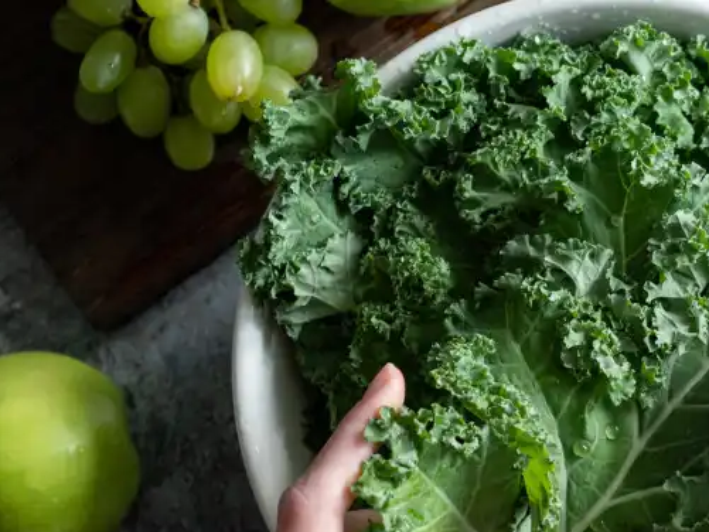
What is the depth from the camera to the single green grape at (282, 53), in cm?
66.3
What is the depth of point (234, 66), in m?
0.64
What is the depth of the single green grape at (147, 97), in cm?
67.2
